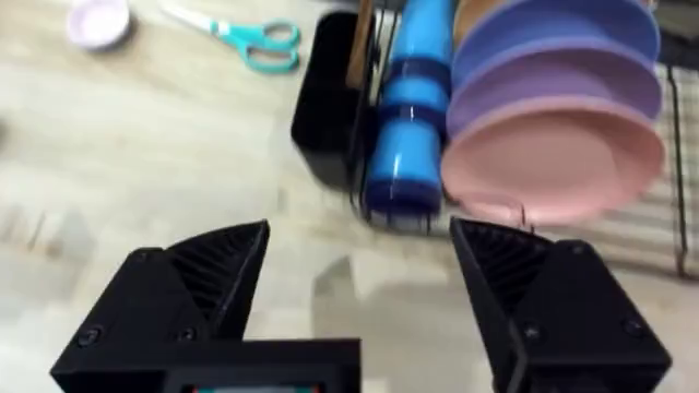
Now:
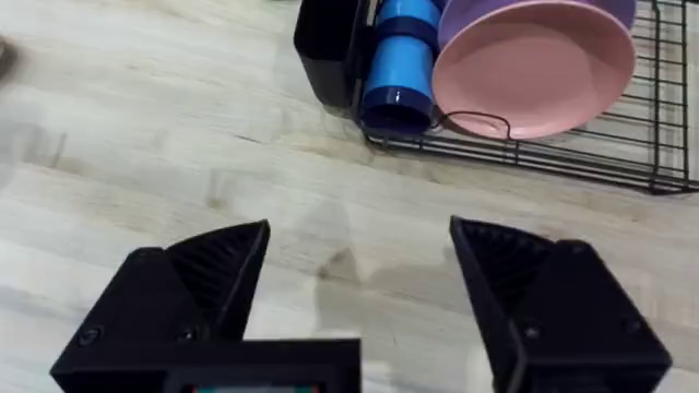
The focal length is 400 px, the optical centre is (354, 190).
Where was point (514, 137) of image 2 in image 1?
[530, 220]
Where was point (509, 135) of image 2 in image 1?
[524, 219]
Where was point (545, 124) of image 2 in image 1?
[564, 210]
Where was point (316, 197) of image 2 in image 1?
[315, 286]
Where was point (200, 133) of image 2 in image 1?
[190, 215]
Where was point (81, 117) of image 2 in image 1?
[62, 197]
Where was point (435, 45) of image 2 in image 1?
[443, 132]
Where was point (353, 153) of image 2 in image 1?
[355, 236]
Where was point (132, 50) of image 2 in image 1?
[121, 124]
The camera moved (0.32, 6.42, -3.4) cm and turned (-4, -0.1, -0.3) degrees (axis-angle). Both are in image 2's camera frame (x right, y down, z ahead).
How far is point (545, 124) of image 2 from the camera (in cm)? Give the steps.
In image 1: (564, 210)
Lens distortion: small
Corrected for the turn = (564, 210) rotated by (4, 0.1, 0.3) degrees = (565, 183)
Disparity in y = 183 - 124 = 59 px
Pixels from centre = 183 - 190 = -7 px
Depth = (focal length * move down - pixels from centre * move ahead) / disparity = (400 * 6.42 - (-7) * (-3.4)) / 59 = (2568 - 23.8) / 59 = 2544.2 / 59 = 43.1 cm
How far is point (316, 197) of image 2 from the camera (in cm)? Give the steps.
In image 1: (315, 286)
Lens distortion: small
Corrected for the turn = (315, 286) rotated by (4, 0.1, 0.3) degrees = (316, 257)
Disparity in y = 257 - 197 = 60 px
Pixels from centre = 257 - 190 = 67 px
Depth = (focal length * move down - pixels from centre * move ahead) / disparity = (400 * 6.42 - 67 * (-3.4)) / 60 = (2568 - (-227.8)) / 60 = 2795.8 / 60 = 46.6 cm
